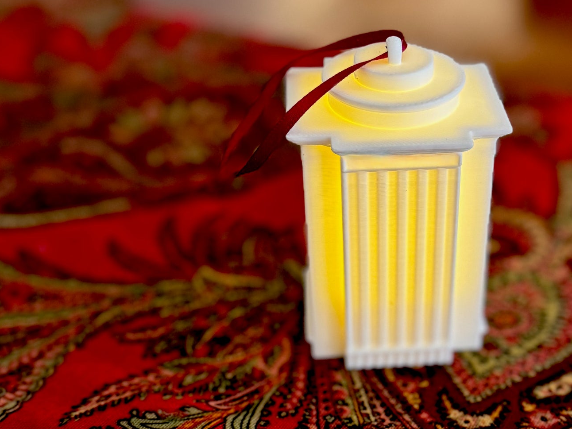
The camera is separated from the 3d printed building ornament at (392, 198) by 306 millimeters.
